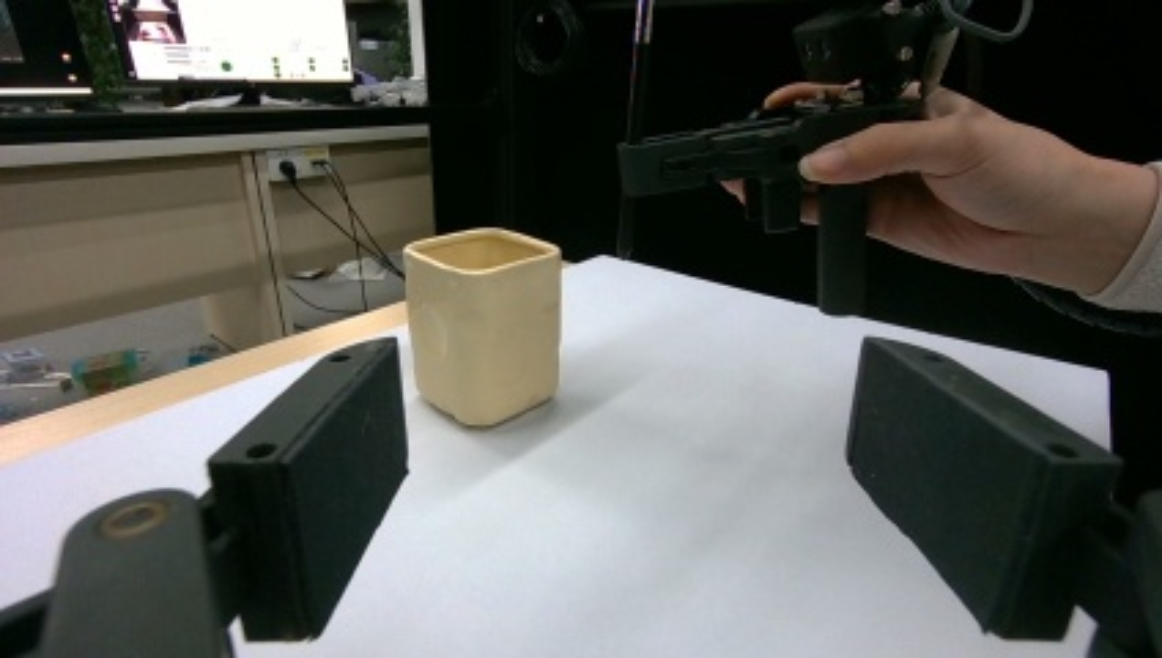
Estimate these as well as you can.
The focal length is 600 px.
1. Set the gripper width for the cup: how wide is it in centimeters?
9.6 centimetres.
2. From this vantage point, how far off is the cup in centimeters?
34.8 centimetres.
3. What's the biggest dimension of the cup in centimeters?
13.8 centimetres.
